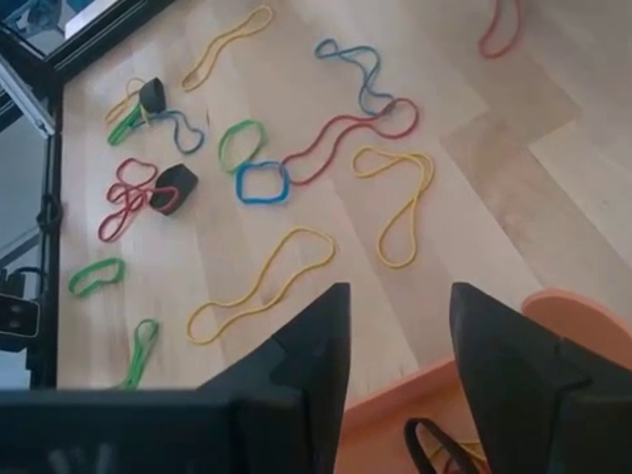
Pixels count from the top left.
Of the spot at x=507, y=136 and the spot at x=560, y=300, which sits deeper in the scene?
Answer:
spot at x=507, y=136
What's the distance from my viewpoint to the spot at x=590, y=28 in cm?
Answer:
31.0
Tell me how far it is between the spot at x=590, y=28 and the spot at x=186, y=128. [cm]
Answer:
40.9
